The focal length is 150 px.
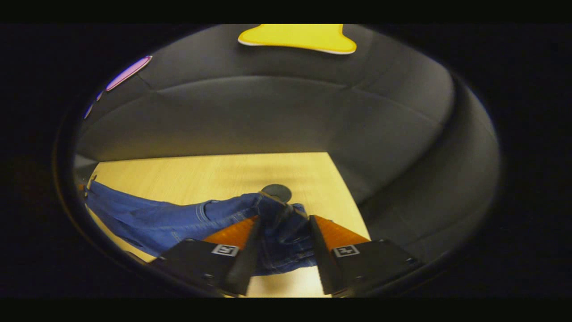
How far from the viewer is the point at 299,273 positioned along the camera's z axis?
0.166 meters

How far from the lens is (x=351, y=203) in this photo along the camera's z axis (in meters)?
0.300
